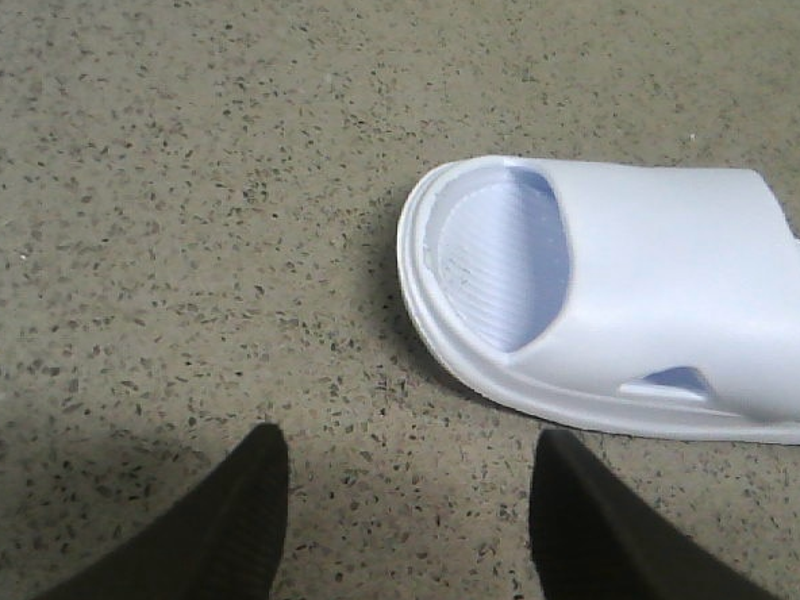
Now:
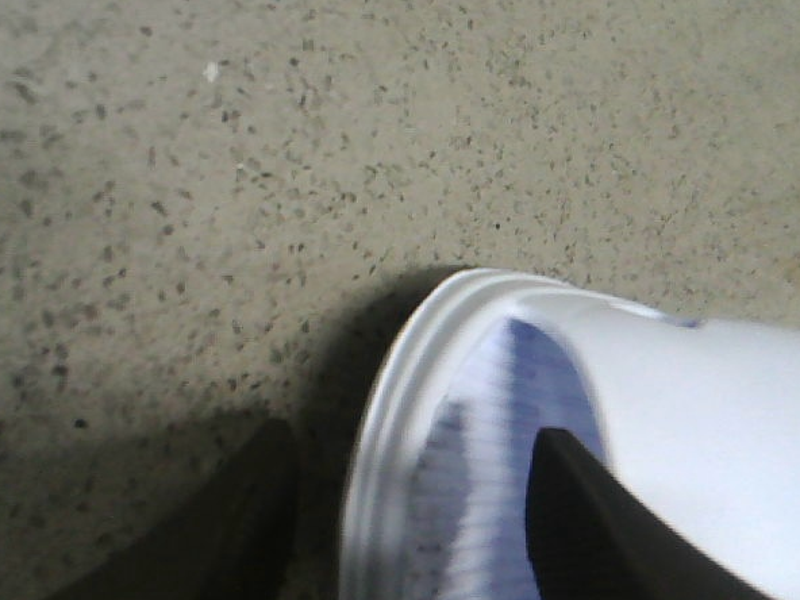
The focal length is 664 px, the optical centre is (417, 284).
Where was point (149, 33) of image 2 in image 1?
[298, 62]
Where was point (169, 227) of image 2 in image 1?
[311, 140]
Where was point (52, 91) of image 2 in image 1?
[256, 85]
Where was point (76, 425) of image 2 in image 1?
[271, 214]
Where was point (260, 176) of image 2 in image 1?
[358, 121]
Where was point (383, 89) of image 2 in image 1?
[430, 84]
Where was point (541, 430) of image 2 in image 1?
on the gripper
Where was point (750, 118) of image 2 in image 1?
[768, 101]
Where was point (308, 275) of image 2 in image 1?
[389, 168]
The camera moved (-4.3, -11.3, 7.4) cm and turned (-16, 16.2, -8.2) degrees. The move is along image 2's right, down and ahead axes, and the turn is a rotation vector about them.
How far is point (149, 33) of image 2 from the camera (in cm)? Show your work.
Match in image 1: (298, 62)
Lens distortion: small
Corrected for the turn = (298, 62) rotated by (16, -16.2, 8.2) degrees = (108, -246)
Disparity in y = -246 - 33 = -279 px
Pixels from centre = -246 - 284 = -530 px
Depth = (focal length * move down - pixels from centre * move ahead) / disparity = (664 * (-11.3) - (-530) * 7.4) / (-279) = (-7503.2 - (-3922)) / (-279) = -3581.2 / (-279) = 12.8 cm
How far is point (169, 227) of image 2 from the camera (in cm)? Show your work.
Match in image 1: (311, 140)
Lens distortion: small
Corrected for the turn = (311, 140) rotated by (16, -16.2, 8.2) degrees = (119, -131)
Disparity in y = -131 - 227 = -358 px
Pixels from centre = -131 - 284 = -415 px
Depth = (focal length * move down - pixels from centre * move ahead) / disparity = (664 * (-11.3) - (-415) * 7.4) / (-358) = (-7503.2 - (-3071)) / (-358) = -4432.2 / (-358) = 12.4 cm
